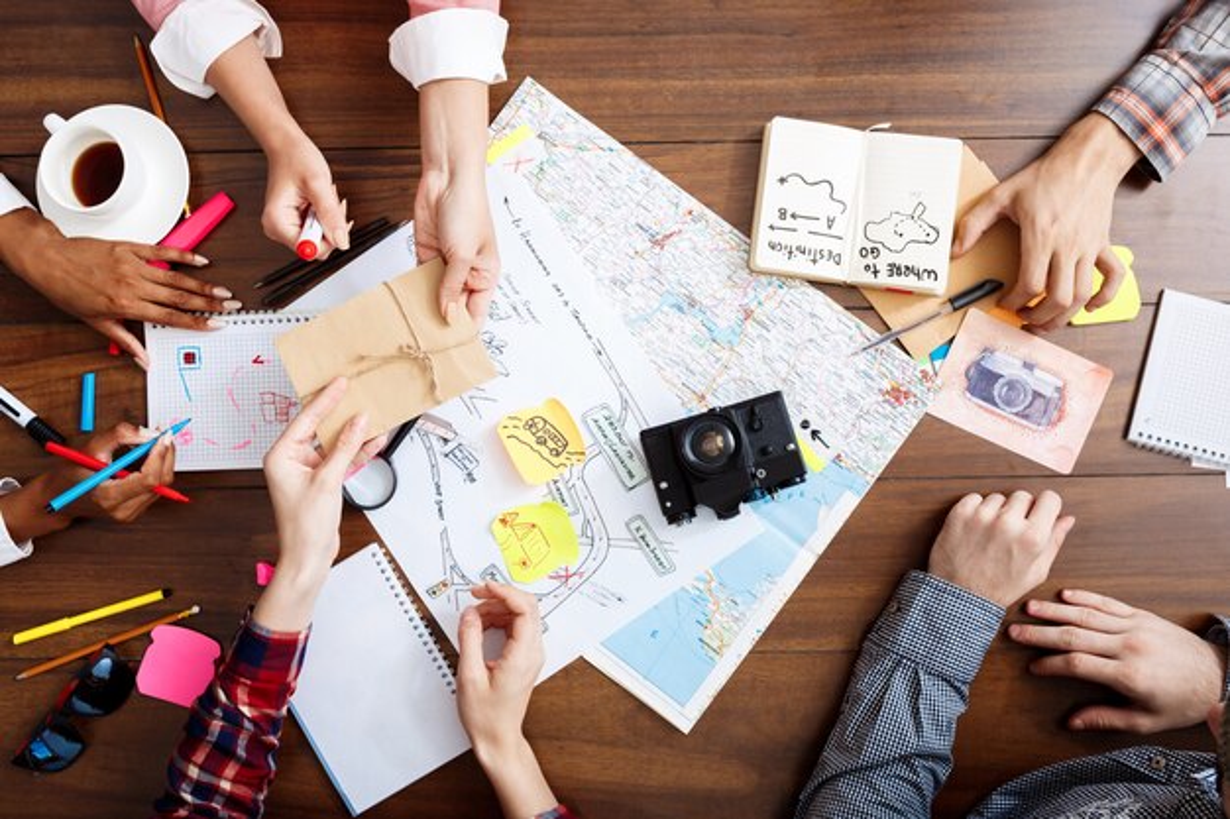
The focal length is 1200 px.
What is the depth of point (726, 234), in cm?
105.5
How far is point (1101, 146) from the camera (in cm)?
102.6
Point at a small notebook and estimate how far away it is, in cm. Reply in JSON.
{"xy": [376, 684], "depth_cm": 102.4}
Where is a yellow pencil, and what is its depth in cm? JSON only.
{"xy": [107, 643], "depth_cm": 103.4}
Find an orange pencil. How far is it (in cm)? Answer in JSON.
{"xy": [152, 93], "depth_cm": 105.5}
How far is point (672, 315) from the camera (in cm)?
104.7
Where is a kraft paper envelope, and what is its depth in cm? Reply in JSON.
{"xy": [388, 354], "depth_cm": 92.6}
